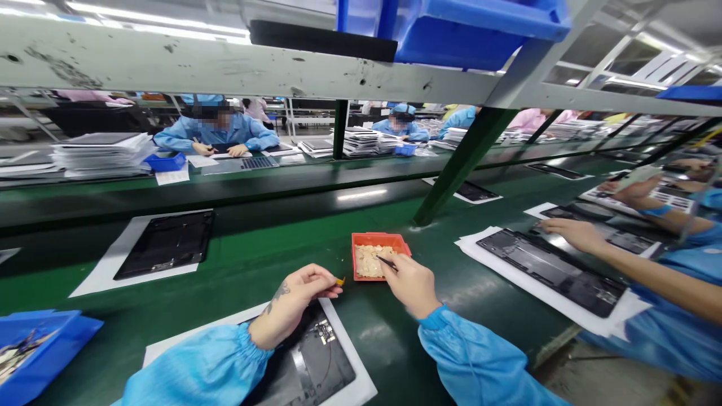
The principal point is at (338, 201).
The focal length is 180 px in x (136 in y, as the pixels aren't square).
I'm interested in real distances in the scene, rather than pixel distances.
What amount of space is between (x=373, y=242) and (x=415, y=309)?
22.5 cm

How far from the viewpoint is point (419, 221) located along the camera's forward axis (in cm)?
54.2

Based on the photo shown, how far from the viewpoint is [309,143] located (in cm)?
118.4

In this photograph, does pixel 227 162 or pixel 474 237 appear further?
pixel 227 162

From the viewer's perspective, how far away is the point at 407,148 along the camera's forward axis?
1211mm

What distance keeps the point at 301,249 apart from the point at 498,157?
2389 millimetres

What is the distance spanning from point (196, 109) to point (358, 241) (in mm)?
1190

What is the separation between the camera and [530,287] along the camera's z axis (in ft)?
1.258

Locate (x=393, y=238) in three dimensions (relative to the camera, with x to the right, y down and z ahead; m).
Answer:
(0.137, 0.121, 0.446)

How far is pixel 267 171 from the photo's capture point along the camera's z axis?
0.930 metres

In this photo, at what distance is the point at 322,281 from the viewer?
26.0 cm

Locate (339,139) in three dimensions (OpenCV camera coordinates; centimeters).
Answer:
(0.2, -43.2, 94.1)

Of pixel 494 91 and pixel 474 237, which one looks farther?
pixel 474 237

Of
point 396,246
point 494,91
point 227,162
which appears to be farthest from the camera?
point 227,162

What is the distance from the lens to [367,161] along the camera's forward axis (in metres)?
1.223

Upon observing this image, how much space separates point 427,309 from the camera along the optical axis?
262 millimetres

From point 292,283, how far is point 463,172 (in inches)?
17.42

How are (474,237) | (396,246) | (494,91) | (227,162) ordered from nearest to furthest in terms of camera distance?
(494,91)
(396,246)
(474,237)
(227,162)

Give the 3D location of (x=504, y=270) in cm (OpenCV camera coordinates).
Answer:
(39.2, 21.4, 42.0)

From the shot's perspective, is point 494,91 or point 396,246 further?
point 396,246

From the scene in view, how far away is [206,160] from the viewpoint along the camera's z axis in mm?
974

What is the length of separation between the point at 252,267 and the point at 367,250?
277mm

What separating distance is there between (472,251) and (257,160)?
1087 millimetres
